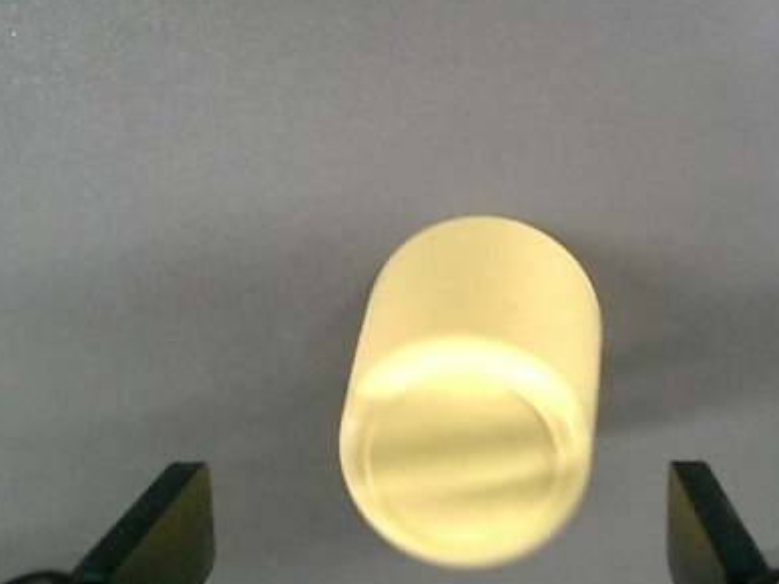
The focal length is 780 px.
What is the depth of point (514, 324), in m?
0.177
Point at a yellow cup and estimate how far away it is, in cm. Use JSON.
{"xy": [466, 424], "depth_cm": 17.0}
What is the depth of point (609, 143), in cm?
23.8
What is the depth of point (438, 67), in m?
0.235
